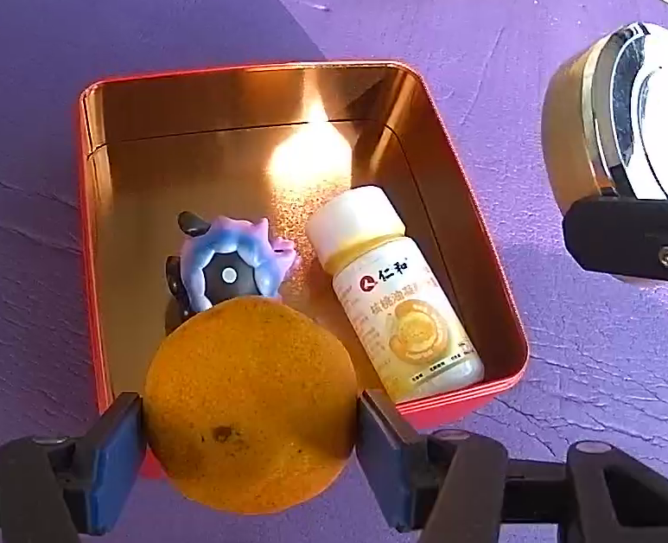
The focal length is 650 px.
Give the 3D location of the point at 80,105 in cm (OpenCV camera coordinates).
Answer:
(-11.3, -7.5, 27.4)

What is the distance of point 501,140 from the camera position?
40.4 cm

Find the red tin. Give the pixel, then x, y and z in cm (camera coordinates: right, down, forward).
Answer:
[503,320], at (7.5, 2.1, 28.1)

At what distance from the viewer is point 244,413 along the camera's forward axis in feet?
0.41

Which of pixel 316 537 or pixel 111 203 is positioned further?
pixel 111 203

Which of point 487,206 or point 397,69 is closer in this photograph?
point 397,69

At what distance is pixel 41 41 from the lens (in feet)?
1.19

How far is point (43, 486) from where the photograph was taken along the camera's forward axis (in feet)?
0.26

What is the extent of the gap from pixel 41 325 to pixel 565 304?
0.920ft

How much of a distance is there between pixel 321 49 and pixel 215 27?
0.07 meters

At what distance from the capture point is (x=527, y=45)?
1.502ft

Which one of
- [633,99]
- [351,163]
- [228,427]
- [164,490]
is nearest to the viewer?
[228,427]

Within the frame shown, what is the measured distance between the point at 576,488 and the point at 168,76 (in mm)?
266

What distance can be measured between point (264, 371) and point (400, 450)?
0.03m

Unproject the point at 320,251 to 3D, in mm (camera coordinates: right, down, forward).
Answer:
(-6, -9, 301)

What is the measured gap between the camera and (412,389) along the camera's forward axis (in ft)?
0.88

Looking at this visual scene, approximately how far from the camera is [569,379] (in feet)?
1.11

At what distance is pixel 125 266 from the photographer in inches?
12.17
